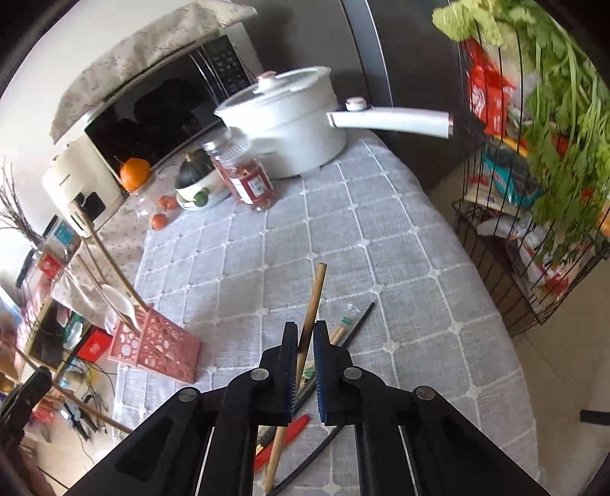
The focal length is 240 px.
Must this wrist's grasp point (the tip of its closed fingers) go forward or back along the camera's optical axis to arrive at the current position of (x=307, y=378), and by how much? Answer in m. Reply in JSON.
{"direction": "forward", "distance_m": 0.094}

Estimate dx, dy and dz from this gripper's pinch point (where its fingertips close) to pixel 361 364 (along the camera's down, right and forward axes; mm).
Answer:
(61, 55, 92)

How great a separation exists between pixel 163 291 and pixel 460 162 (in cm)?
107.7

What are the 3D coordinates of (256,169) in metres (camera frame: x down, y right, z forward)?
(-0.159, -0.082, 0.348)

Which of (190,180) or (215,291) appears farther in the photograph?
(190,180)

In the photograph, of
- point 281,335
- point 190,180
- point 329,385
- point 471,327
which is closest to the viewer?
point 329,385

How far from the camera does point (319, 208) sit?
1.206ft

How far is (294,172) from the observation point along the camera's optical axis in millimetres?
417

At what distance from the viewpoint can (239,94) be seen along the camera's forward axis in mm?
388

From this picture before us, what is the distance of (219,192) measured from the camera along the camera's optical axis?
446 mm

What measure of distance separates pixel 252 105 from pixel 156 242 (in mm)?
385

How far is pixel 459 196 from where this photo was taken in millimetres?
657

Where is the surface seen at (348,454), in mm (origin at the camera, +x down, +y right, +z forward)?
(175, 39, 168)

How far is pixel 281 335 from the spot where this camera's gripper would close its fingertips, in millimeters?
149

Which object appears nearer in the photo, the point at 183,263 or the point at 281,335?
the point at 281,335

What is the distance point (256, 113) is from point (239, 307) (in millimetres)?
302

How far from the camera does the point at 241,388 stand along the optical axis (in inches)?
2.92

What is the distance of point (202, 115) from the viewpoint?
1.617 feet

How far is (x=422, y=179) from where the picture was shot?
2.117 feet

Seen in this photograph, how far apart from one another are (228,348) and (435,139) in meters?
0.775

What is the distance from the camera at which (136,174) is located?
0.392 meters

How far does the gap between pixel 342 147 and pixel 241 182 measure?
217 millimetres

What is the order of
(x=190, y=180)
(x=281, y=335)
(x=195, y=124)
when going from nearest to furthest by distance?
(x=281, y=335) → (x=190, y=180) → (x=195, y=124)

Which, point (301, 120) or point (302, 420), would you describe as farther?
point (301, 120)

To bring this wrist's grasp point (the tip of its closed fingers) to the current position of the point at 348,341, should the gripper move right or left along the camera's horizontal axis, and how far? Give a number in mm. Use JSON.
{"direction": "right", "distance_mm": 43}

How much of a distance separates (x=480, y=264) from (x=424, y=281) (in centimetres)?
26.4

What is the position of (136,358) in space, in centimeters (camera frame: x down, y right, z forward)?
(9.3, -17.8, 18.5)
